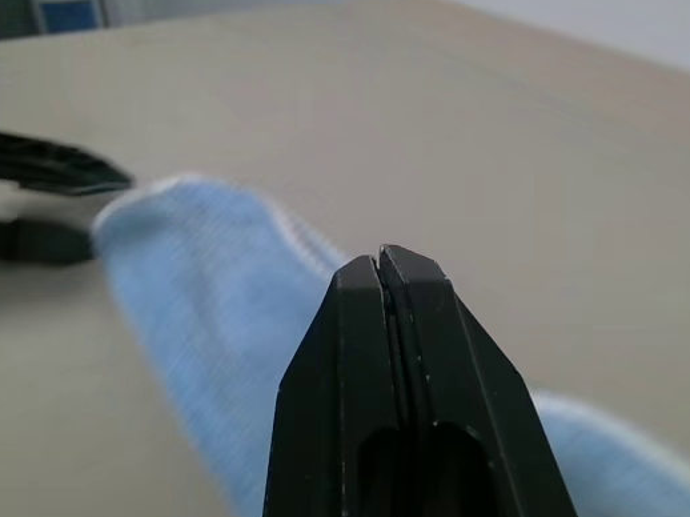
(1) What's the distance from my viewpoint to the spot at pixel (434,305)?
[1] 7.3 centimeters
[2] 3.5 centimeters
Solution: 1
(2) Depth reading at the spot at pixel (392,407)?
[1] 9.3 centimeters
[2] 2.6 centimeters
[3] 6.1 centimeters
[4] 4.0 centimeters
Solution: 3
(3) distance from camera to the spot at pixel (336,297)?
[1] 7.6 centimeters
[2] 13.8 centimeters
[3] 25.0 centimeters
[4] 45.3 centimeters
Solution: 1
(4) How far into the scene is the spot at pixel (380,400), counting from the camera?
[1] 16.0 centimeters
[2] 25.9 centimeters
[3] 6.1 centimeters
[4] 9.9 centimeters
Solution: 3
